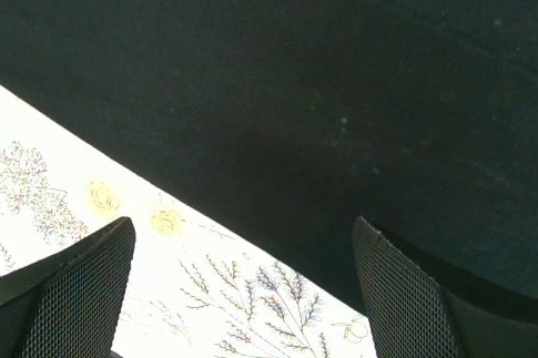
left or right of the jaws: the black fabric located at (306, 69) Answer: Right.
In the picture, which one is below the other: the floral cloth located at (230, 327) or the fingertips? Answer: The floral cloth located at (230, 327).
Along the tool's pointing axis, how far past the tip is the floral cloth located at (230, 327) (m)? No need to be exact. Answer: 0.01 m.
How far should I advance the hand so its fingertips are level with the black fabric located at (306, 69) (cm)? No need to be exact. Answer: 8 cm.
